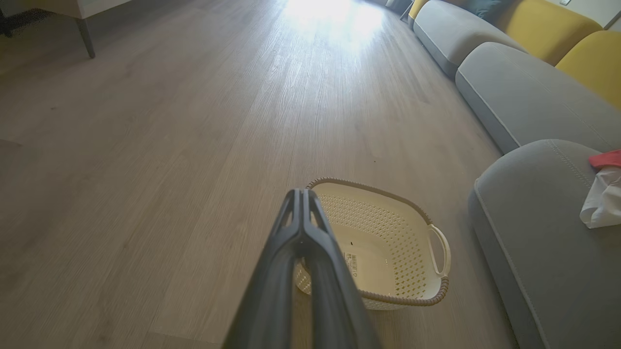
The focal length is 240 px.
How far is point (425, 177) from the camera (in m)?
0.886
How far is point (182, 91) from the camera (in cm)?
85.5
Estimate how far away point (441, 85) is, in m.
1.617
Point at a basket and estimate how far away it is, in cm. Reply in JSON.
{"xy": [382, 227], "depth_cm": 59.2}
